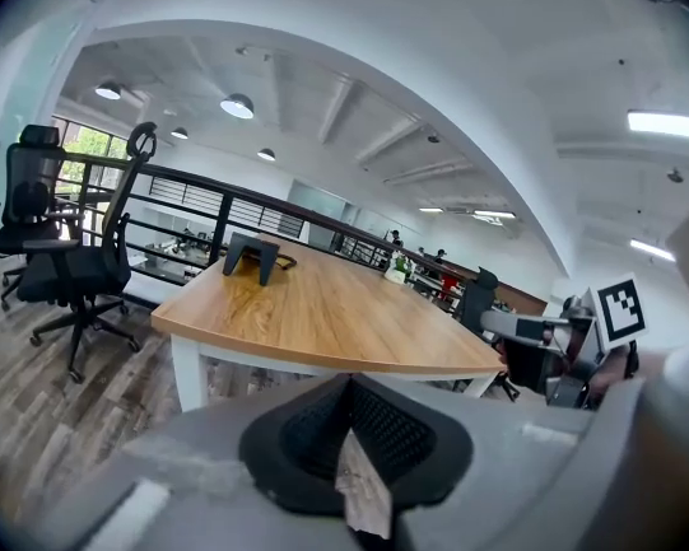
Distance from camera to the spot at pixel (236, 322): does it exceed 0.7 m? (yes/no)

No.

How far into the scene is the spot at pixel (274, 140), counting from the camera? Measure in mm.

4706 mm.

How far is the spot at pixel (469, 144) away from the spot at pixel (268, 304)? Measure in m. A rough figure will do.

2.12 m.

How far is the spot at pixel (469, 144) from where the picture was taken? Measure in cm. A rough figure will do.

141 cm.

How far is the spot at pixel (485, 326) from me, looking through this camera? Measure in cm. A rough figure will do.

19 cm.

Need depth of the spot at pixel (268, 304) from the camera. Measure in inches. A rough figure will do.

15 in.

